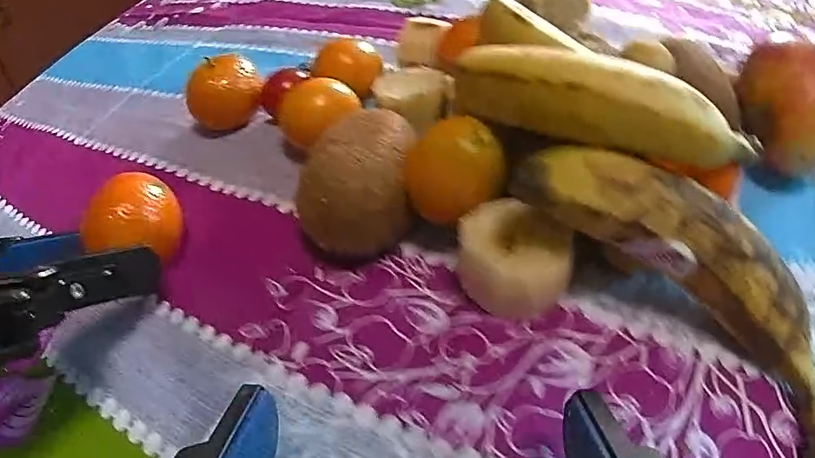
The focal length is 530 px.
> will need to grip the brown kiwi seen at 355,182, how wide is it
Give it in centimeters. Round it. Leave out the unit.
4
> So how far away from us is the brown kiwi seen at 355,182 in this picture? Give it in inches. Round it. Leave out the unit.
7
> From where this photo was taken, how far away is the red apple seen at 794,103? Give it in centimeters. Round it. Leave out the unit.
18
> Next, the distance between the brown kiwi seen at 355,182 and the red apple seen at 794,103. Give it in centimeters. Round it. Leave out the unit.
19
